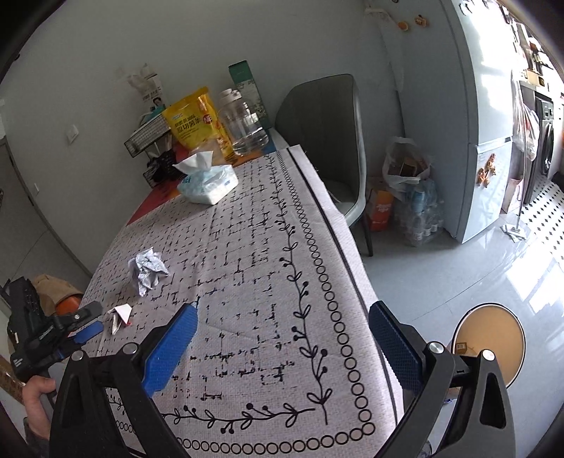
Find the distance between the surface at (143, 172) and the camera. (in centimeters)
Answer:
~96.1 cm.
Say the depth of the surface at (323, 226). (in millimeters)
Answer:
~278 mm.
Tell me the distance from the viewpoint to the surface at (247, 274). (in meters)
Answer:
~0.260 m.
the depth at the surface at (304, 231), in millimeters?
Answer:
~282 mm.
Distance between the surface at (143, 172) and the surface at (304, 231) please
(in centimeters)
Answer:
~109.9 cm.
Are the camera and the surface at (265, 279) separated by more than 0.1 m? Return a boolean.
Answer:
True
